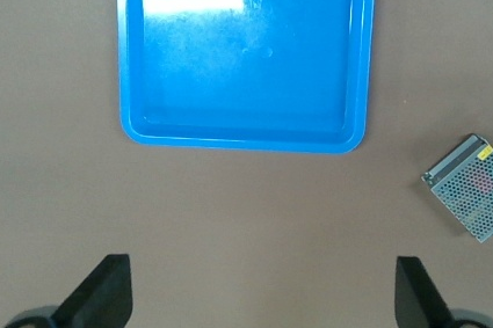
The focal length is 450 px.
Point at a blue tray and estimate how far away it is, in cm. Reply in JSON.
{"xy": [128, 49], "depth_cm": 60.0}
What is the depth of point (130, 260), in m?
0.685
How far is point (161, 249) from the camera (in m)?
0.680
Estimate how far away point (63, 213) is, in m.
0.674
